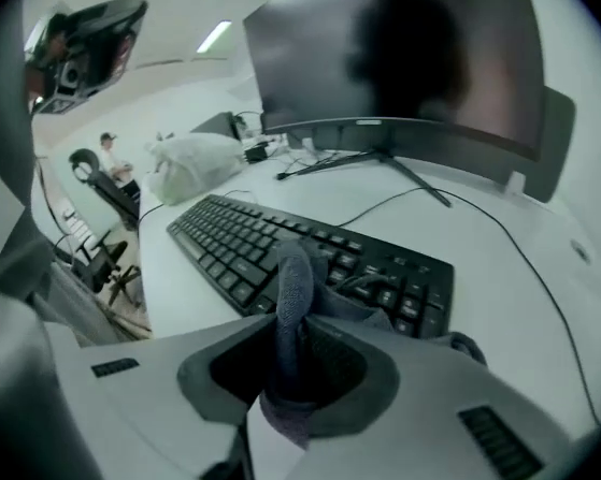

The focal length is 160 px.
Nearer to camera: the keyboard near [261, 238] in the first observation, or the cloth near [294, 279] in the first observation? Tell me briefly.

The cloth is the nearer one.

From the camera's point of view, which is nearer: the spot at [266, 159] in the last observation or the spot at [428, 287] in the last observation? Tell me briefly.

The spot at [428, 287] in the last observation is the nearer one.

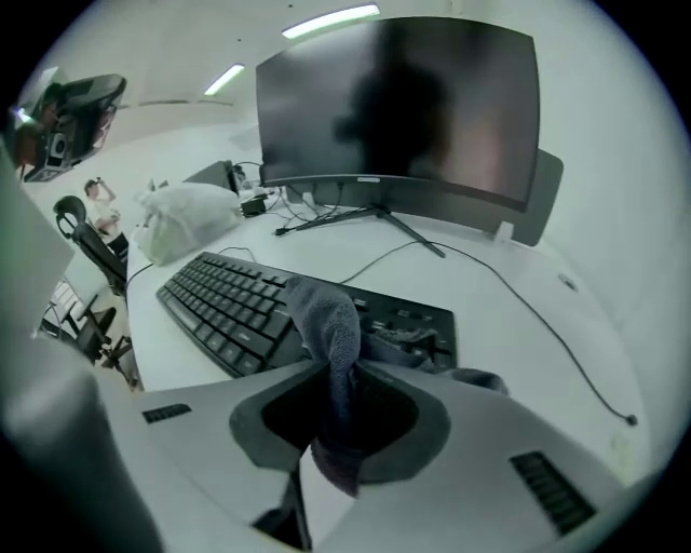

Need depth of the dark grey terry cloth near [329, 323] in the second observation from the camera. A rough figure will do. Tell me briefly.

Looks like 5 inches.

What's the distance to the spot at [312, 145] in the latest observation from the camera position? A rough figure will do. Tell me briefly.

About 12 inches.

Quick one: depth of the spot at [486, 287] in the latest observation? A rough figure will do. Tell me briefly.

Looks like 8 inches.

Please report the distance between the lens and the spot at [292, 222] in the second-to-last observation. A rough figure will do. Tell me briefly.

Roughly 8 inches.

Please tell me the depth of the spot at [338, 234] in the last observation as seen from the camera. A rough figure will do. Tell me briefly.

Maybe 14 inches.

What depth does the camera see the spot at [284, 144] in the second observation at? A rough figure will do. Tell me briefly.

Estimated at 13 inches.

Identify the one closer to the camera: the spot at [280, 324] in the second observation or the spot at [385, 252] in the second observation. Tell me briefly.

I'd say the spot at [280, 324] in the second observation.

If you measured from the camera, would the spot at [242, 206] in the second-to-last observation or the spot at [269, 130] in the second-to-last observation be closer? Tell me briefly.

The closer one is the spot at [242, 206] in the second-to-last observation.

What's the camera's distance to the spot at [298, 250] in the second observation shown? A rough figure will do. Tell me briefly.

Roughly 12 inches.

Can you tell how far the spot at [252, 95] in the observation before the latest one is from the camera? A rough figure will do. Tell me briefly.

Maybe 136 inches.

